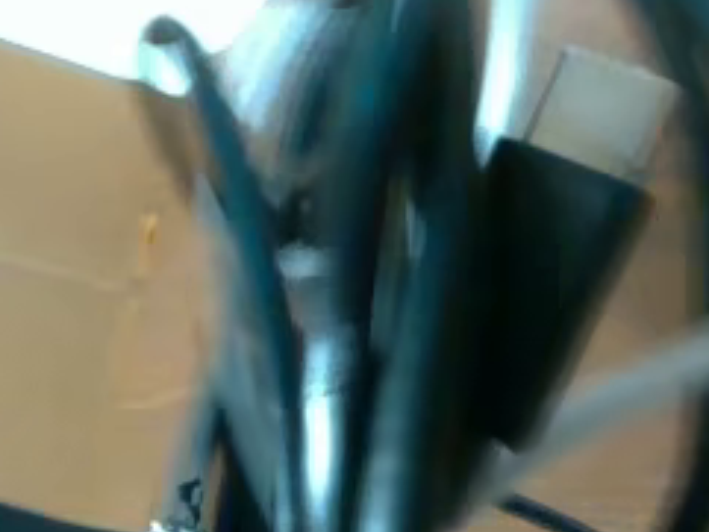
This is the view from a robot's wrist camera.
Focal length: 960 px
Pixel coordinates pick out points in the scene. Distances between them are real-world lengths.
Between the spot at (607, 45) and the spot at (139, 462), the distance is 54 centimeters.
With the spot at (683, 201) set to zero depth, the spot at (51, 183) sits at 62 centimeters.
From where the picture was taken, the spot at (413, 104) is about 10 centimeters away.
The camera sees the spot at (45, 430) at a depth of 87 centimeters.
